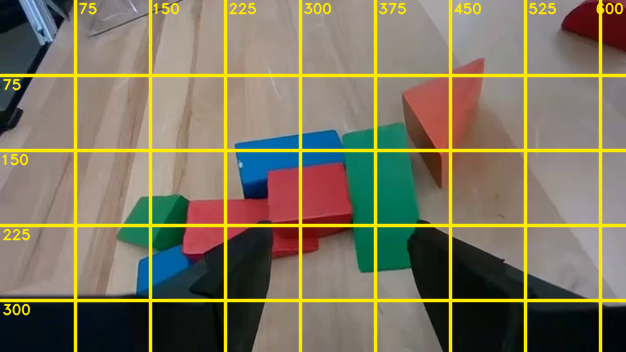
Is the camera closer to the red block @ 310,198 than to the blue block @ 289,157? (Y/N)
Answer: Y
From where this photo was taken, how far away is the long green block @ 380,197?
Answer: 0.145 m
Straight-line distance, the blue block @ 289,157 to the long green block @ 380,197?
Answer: 0.056 m
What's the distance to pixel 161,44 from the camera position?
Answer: 0.321 m
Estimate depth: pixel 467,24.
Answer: 0.205 m
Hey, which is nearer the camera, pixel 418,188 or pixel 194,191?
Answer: pixel 418,188
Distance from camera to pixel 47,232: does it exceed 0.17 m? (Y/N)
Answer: Y
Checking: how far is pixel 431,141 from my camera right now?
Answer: 0.136 m
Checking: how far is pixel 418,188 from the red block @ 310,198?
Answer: 0.055 m
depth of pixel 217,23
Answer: 0.306 m
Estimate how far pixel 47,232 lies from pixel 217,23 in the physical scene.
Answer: 0.228 m
